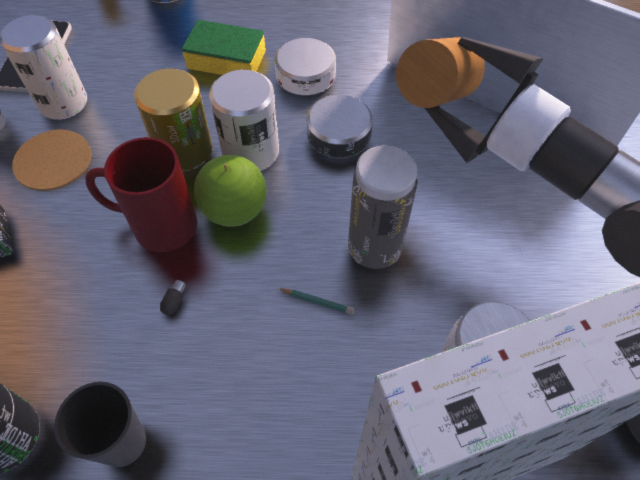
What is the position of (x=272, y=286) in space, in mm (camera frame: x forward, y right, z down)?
(669, -54, 53)

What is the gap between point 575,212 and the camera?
2.366ft

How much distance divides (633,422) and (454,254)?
24.7 cm

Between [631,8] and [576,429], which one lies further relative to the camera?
[631,8]

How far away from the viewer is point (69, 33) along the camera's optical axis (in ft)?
2.924

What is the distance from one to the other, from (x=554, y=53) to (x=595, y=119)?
104 millimetres

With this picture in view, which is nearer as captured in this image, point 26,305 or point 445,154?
point 26,305

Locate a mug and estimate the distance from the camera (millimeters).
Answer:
(153, 209), 620 millimeters

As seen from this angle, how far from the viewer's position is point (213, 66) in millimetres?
833

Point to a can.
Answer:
[246, 116]

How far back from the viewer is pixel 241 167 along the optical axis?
663 mm

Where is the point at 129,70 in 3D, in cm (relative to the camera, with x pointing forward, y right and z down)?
(85.0, -27.4, -24.3)

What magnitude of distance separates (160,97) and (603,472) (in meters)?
0.602

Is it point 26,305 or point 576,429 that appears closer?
point 576,429

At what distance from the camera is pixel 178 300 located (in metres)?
0.645

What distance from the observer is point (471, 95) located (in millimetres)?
808

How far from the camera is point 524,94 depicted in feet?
1.735

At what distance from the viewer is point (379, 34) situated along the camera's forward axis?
0.890m

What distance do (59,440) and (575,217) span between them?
60.5cm
